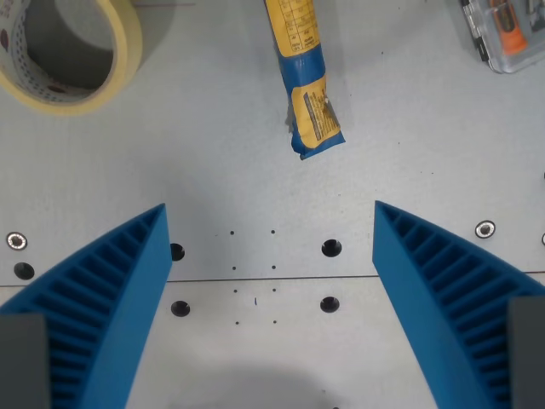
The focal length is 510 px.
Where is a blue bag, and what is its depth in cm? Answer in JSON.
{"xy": [308, 85], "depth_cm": 36.7}
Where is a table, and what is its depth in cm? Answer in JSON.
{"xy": [212, 170], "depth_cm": 42.9}
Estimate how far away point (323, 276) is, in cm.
47.3
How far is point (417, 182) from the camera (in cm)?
43.4
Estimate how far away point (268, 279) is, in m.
0.473
